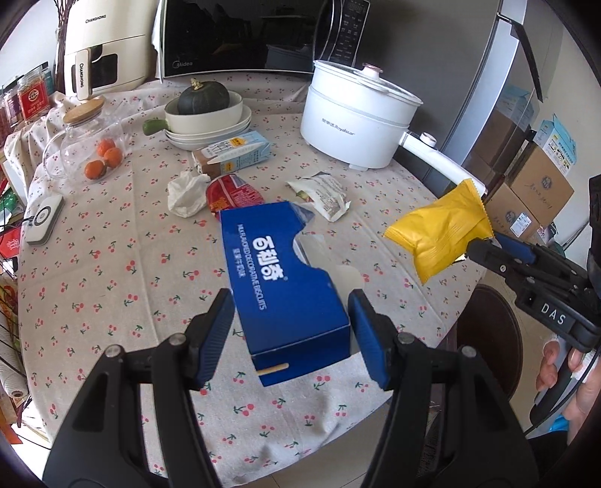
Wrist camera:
The camera sees the spot at pixel <339, 62> at a depth of 436 millimeters.
Straight-line distance, the spot at pixel <454, 124> to the spot at pixel <339, 62>: 324 millimeters.
The estimated depth of the spot at pixel <450, 381> from the camera is 56 millimeters.
Of the spot at pixel <327, 269> and the spot at pixel <466, 251>, the one with the larger depth is the spot at pixel <466, 251>.
The estimated depth of the spot at pixel <441, 97> from the camera is 417 millimeters.
The straight-line distance between the spot at pixel <327, 269> and the spot at pixel <106, 225> is 298 millimeters.
The spot at pixel <454, 124> appears at a camera distance of 420 millimeters.
